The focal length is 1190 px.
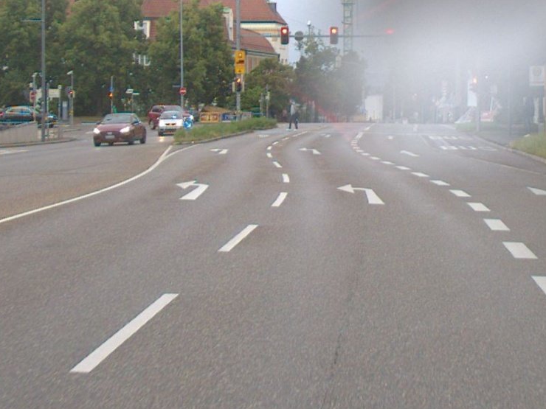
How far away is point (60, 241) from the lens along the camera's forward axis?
45.9 feet

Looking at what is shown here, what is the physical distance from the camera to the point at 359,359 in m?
7.66

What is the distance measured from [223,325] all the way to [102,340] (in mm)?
1000

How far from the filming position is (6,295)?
1007 centimetres

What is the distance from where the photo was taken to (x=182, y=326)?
8.61 meters

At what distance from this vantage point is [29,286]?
10.6 m

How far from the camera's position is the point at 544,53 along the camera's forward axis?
61309 mm

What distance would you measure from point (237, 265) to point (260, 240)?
7.97 ft

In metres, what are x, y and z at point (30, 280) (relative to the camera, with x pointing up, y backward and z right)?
(-0.64, -10.86, -2.16)

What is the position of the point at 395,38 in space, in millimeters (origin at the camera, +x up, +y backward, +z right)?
(9862, -73599, 7681)

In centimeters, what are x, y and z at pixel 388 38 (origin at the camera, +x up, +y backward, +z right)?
(987, -7366, 722)

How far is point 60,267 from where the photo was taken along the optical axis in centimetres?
1168

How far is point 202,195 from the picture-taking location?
829 inches

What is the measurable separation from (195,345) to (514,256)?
5897 mm

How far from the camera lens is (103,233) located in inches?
579
